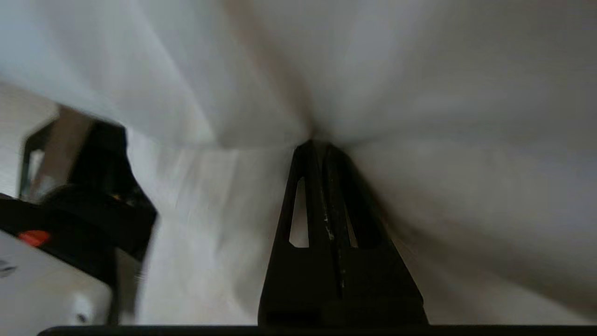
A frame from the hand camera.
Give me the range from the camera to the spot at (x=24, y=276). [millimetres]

Approx. 249 millimetres.

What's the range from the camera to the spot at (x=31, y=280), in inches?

Approx. 9.8 inches.

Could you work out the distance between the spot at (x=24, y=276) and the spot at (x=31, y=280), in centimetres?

Approx. 0.6 centimetres.

